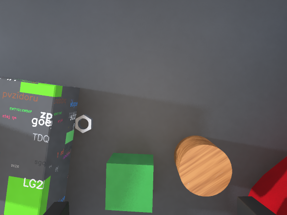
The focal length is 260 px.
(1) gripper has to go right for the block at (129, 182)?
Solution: no
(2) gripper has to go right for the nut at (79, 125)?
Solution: no
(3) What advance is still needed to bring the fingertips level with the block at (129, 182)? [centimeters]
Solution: roughly 2.8 cm
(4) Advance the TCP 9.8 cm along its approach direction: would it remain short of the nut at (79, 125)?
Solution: no
